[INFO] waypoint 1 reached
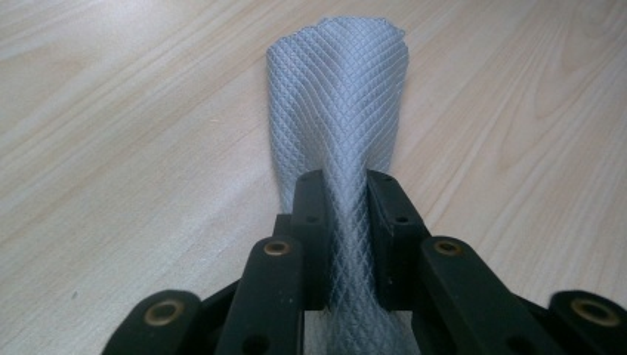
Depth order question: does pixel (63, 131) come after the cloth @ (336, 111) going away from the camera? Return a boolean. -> true
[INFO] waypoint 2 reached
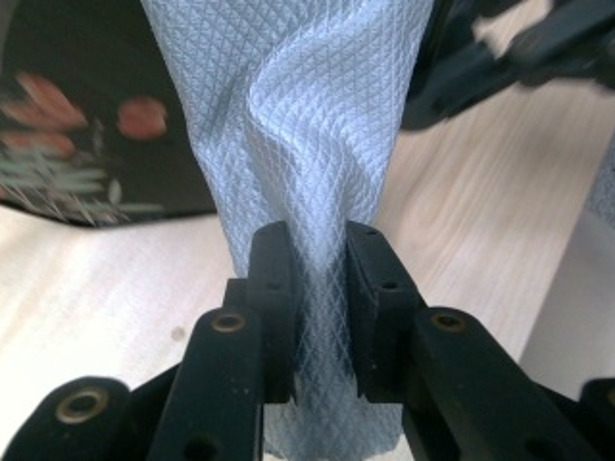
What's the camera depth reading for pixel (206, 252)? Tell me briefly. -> About 20.5 centimetres.
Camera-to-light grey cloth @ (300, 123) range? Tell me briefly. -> Somewhere near 8.6 centimetres.
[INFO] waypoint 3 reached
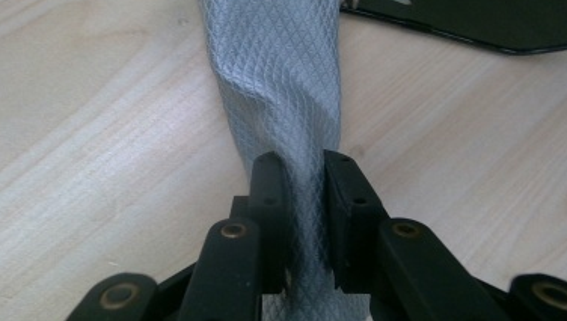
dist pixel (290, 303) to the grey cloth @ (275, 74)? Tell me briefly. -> Best guess: 5.7 centimetres.
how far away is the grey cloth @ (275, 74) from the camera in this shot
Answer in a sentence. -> The camera is 8.5 centimetres from the grey cloth @ (275, 74).
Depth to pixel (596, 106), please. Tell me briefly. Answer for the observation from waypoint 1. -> Depth: 17.2 centimetres.
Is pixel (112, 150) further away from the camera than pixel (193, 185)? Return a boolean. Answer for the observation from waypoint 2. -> false
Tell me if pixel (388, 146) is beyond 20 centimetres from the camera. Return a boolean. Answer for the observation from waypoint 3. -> false
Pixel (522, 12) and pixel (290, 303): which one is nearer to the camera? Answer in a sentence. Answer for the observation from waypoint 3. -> The nearer one is pixel (290, 303).
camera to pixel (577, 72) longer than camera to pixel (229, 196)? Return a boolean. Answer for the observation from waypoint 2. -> true
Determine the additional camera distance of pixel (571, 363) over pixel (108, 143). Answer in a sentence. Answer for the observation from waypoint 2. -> Depth difference is 13.5 centimetres.
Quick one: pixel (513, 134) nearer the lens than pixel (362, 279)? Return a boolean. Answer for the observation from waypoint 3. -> false
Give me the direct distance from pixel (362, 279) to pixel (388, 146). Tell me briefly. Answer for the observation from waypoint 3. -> Estimated: 7.7 centimetres.
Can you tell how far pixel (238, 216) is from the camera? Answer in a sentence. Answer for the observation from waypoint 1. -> It's about 12.4 centimetres away.
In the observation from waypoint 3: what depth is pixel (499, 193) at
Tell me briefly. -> Close to 14.5 centimetres.
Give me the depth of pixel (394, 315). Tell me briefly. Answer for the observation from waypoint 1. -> Close to 7.9 centimetres.
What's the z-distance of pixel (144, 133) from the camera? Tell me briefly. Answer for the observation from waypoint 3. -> Maybe 11.8 centimetres.
